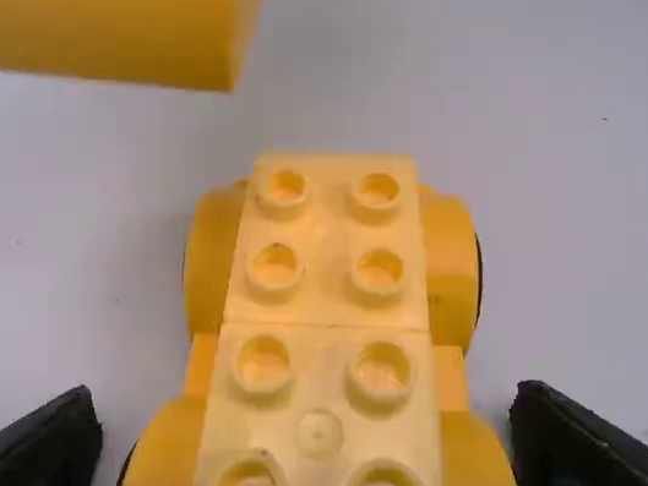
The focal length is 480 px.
end effector tip to the yellow chassis at pixel (324, 361) distance:
1.2 inches.
